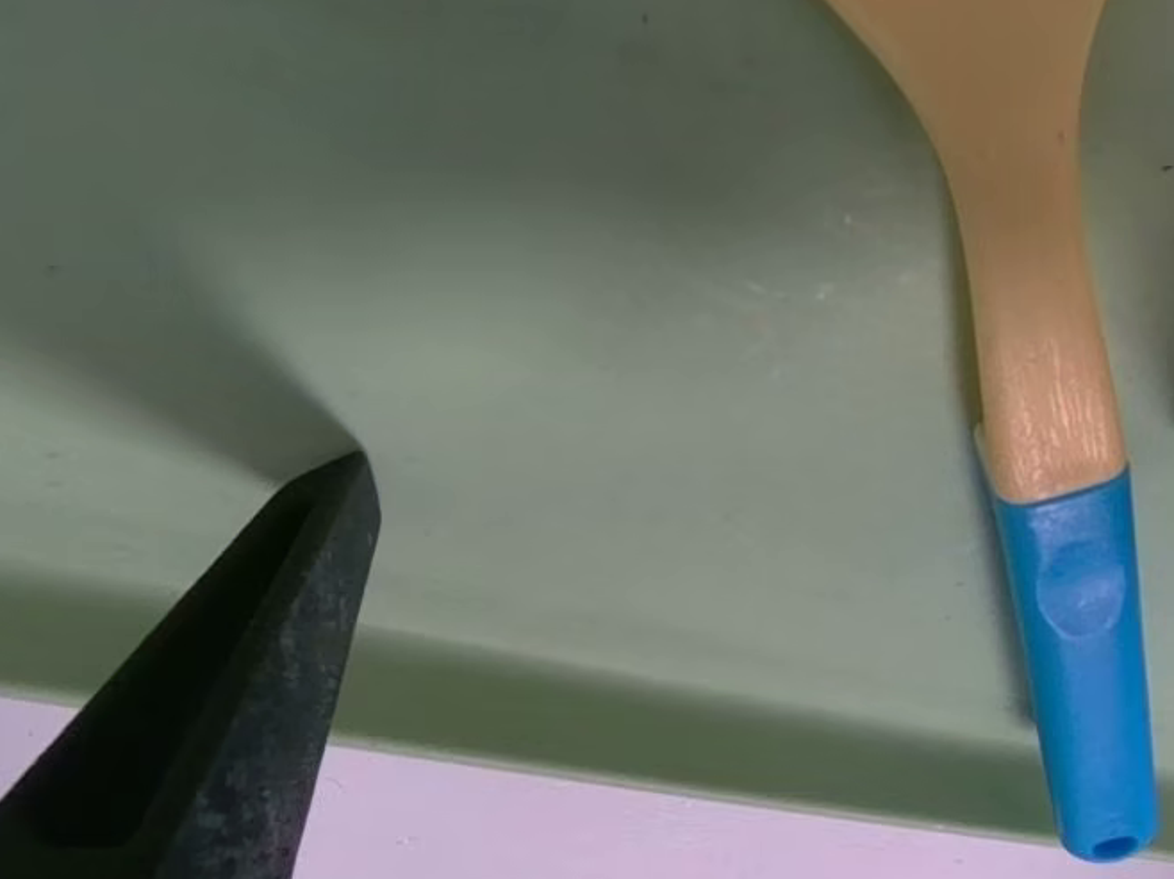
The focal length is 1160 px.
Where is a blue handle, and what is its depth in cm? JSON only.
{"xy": [1071, 542], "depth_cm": 11.9}
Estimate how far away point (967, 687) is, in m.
0.158
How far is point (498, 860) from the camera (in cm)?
18.3
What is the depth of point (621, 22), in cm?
8.8
